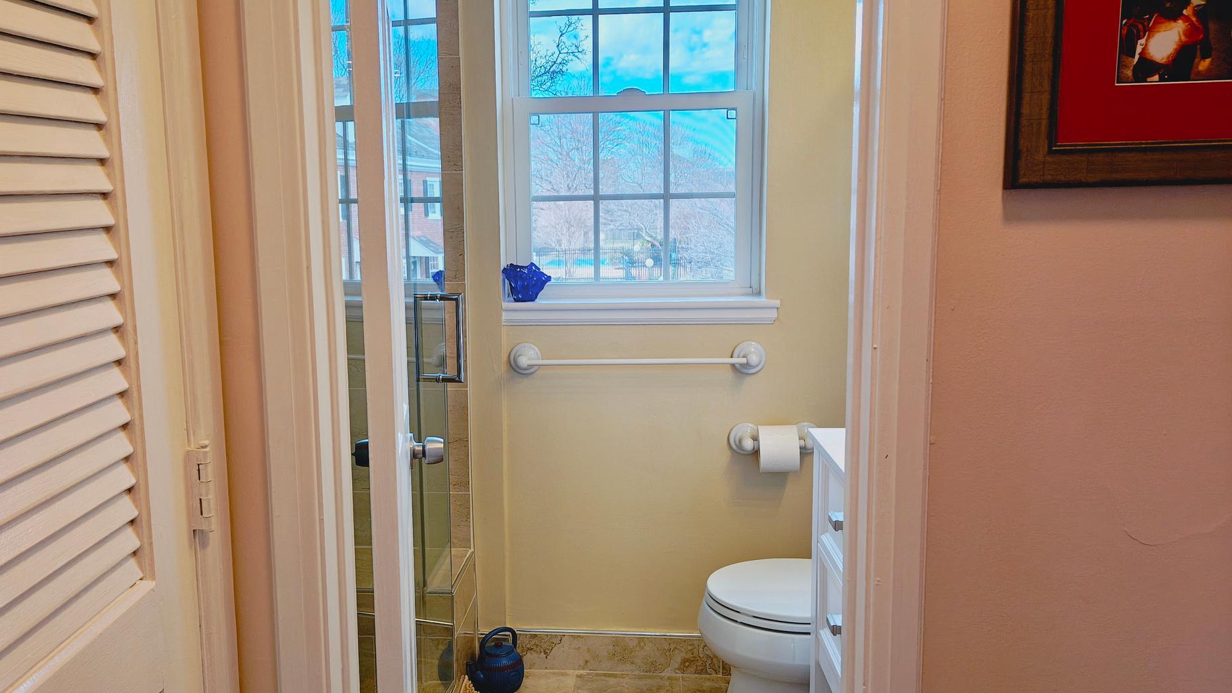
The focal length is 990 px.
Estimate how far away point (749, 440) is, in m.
2.594
